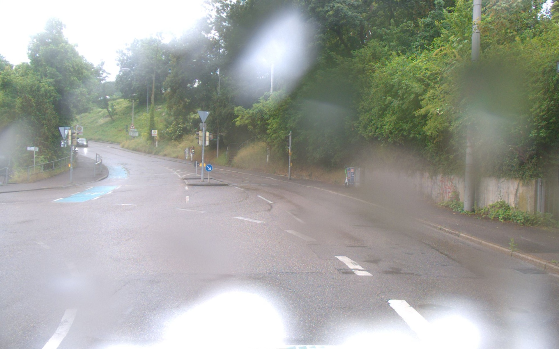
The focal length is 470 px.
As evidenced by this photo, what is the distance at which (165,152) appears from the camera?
2544 inches

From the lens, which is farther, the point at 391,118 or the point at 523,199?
the point at 391,118

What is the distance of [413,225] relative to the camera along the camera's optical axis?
12.8 metres

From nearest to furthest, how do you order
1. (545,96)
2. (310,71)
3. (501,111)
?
(545,96) → (501,111) → (310,71)

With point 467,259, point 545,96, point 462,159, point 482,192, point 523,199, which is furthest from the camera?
point 462,159

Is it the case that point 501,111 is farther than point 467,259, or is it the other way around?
point 501,111

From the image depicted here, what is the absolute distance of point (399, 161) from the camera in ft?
72.3

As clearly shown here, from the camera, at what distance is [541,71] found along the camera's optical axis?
11.0m

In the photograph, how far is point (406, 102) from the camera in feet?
64.6

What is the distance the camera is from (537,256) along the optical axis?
832 centimetres

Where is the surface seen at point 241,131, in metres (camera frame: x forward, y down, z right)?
(54.09, -4.37, -4.92)

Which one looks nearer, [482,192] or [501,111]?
[501,111]

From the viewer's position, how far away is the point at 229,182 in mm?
30492

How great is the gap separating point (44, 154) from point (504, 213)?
30176 millimetres

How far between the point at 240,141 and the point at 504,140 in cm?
4307

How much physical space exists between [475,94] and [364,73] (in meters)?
12.5

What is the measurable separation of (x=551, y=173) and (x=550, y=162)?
1.29ft

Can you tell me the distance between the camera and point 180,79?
172ft

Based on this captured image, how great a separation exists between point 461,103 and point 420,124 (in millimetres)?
3861

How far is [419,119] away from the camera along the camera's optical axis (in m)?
19.2

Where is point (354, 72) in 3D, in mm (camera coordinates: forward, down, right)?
(26137, -5275, 3928)

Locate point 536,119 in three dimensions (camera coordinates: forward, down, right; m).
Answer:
(12.43, -1.31, 6.67)

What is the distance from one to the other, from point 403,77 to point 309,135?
15901 mm
